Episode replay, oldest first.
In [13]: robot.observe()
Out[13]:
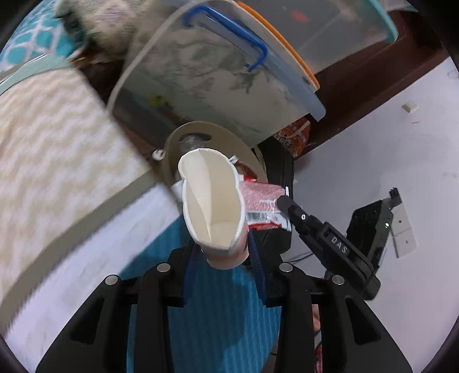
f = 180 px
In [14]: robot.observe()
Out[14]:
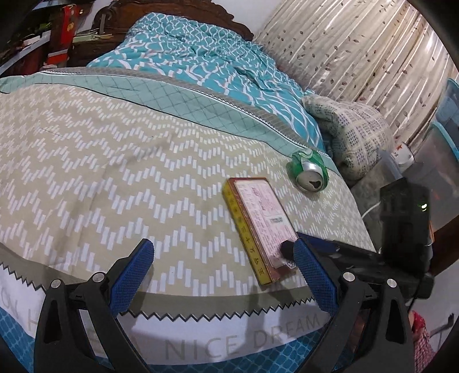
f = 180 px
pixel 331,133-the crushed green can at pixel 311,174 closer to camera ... the crushed green can at pixel 311,174
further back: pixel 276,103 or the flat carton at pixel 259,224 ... pixel 276,103
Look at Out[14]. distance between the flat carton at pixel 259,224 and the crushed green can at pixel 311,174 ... 0.17 meters
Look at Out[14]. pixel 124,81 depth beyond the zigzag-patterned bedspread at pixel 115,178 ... 0.10 meters
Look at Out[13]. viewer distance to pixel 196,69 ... 0.27 meters
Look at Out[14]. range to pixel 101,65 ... 0.27 meters
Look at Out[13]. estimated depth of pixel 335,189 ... 0.78 meters
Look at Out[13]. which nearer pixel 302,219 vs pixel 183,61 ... pixel 302,219
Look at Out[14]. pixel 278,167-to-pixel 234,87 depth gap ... 0.27 meters
